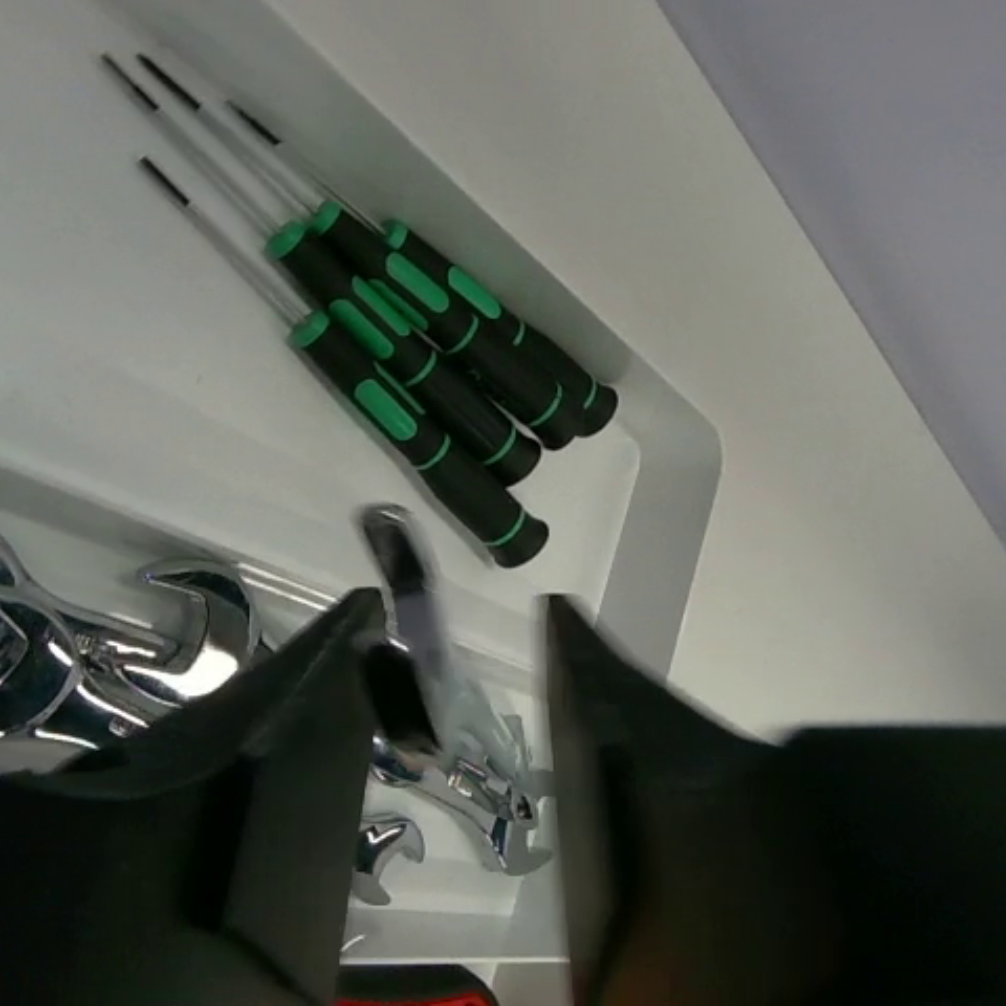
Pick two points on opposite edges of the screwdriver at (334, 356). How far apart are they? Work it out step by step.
True size ≈ 14.5 cm
Edges: (138, 160), (533, 555)
Size in pixels = √((533 - 138)² + (555 - 160)²) = 559 px
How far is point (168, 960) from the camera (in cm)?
6.1
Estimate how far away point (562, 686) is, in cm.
10.6
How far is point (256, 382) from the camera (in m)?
0.198
